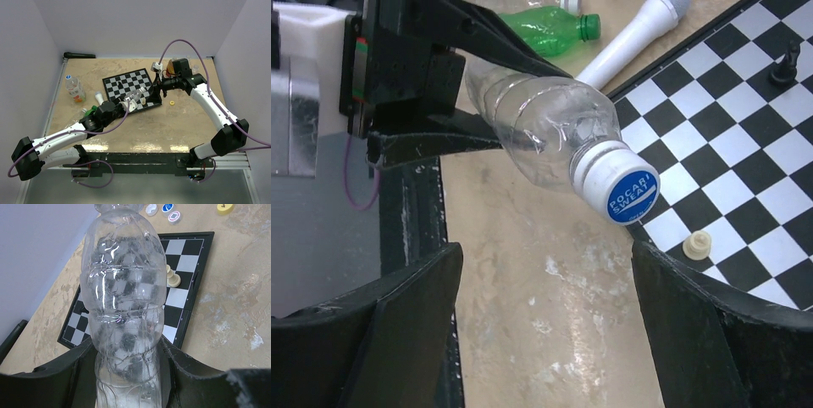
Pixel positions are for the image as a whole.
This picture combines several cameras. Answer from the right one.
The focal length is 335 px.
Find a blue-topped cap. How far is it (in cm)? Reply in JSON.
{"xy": [626, 191], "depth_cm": 13.1}
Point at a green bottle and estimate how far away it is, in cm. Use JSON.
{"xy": [546, 30], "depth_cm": 43.9}
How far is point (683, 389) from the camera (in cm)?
9.1
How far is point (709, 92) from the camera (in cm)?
36.7
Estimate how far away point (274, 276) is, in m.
0.548
